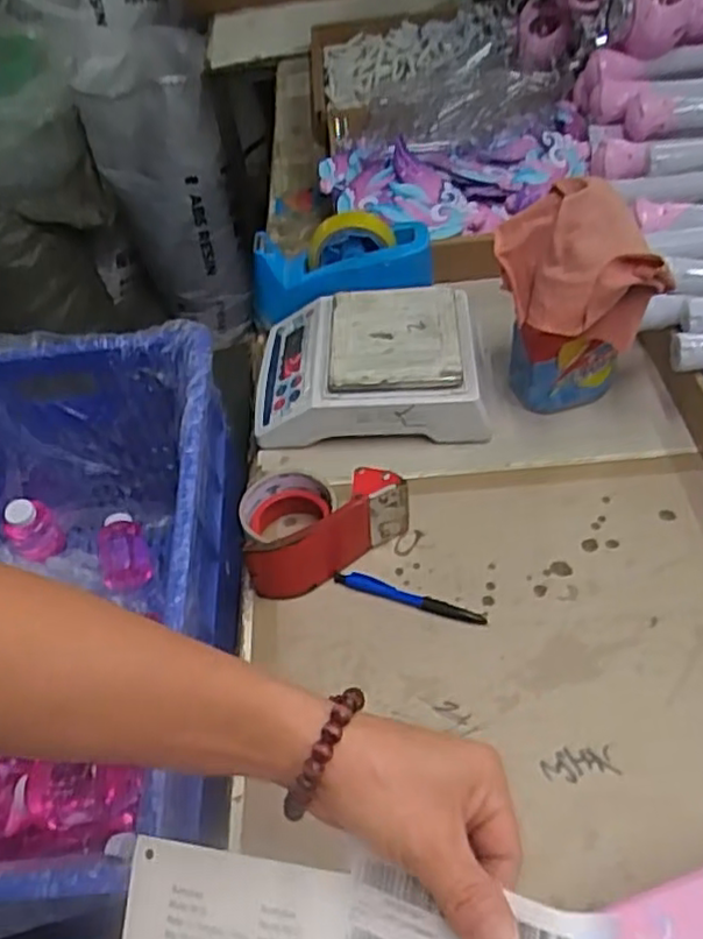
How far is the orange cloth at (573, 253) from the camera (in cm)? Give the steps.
Opposite edges: (532, 204), (626, 348)
Real size ≈ 14.3 cm
Size in the image = √((626 − 532)² + (348 − 204)²) = 172 px
Focal length ≈ 760 px
Depth = focal length × real size / size in the image = 760 × 14.3 / 172 = 63.2 cm
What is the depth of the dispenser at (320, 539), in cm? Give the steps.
Opposite edges: (243, 561), (409, 503)
Real size ≈ 15.0 cm
Size in the image = √((409 − 243)² + (561 − 503)²) = 176 px
Depth = focal length × real size / size in the image = 760 × 15.0 / 176 = 64.8 cm
